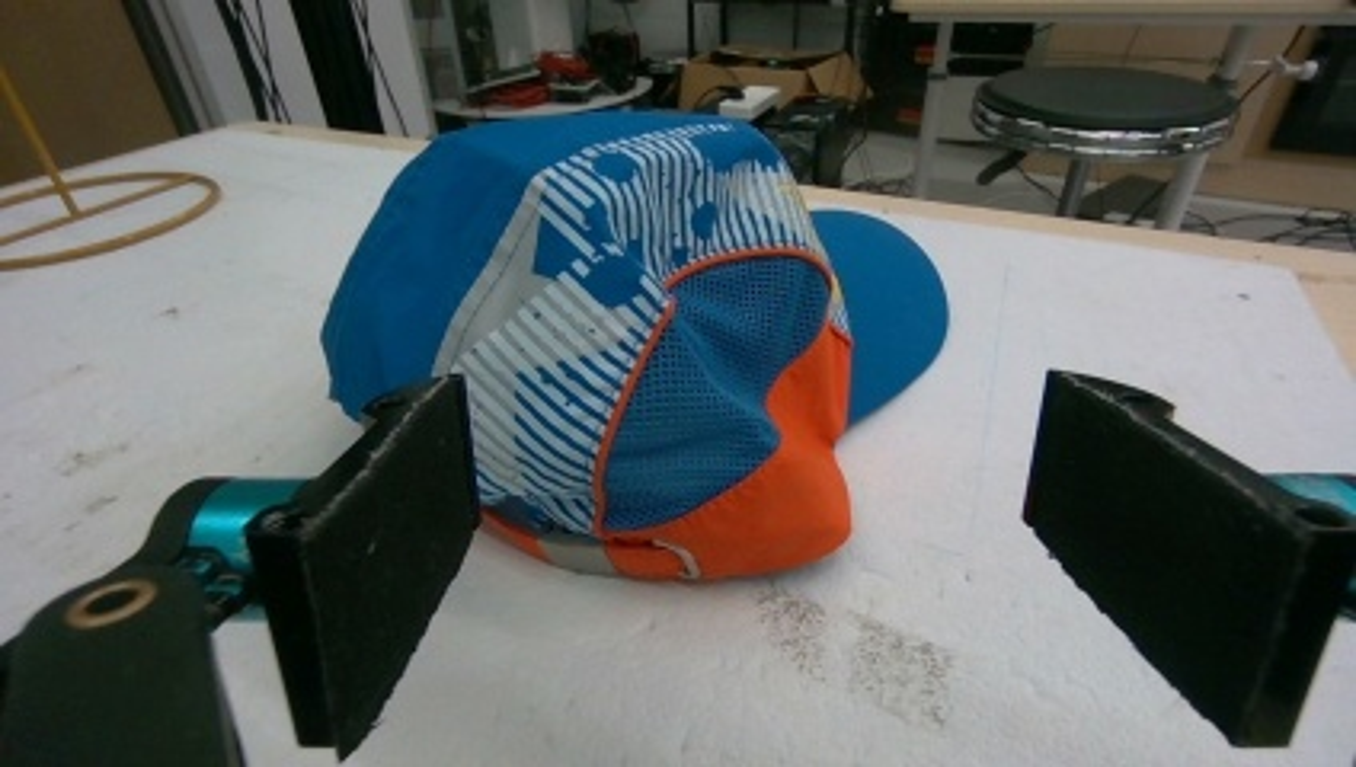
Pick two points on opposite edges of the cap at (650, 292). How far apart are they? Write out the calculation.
Physical size ≈ 13.5 cm
Endpoints: (525, 547), (734, 122)
Size in the image = sqrt((734 - 525)^2 + (547 - 122)^2) = 474 px
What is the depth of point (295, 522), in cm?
6.3
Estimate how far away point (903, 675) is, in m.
0.168
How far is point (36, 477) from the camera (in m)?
0.237
